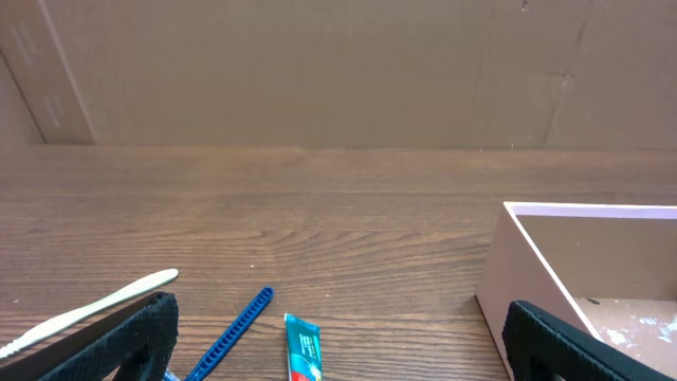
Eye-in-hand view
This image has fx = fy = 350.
Operator: The toothpaste tube: how do the jaws need to move on all three axes to get there in cm?
Robot: Move the gripper 2.5 centimeters left, 14.1 centimeters down and 9.8 centimeters forward.
